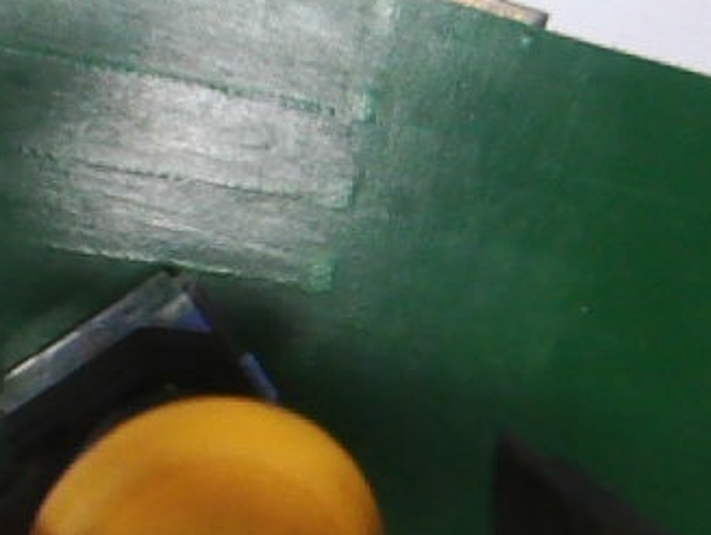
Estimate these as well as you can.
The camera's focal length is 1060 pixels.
The depth of the spot at pixel column 675, row 235 is 203 mm.
The camera is separated from the green belt @ column 614, row 246 by 200 mm.
The depth of the spot at pixel column 68, row 101 is 169 mm.
In the real scene, the green belt @ column 614, row 246 and the spot at pixel column 68, row 101 are separated by 101 mm, point to point.
From the lens, the spot at pixel column 607, row 146 is about 196 mm away.
